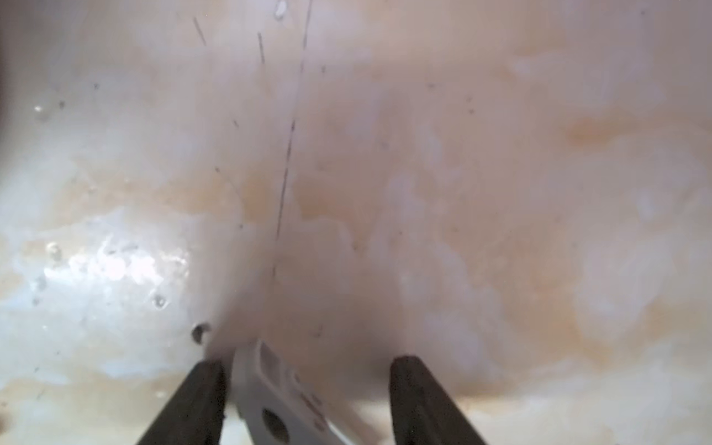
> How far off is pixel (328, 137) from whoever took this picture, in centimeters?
Roughly 8.2 cm.
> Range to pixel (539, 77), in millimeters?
It's roughly 88 mm from the lens.
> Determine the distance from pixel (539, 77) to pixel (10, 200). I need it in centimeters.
Around 12.1 cm.
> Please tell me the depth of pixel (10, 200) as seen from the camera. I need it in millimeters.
71 mm, roughly.
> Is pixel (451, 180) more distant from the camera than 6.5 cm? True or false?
True
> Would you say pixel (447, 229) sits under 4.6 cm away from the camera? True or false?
False
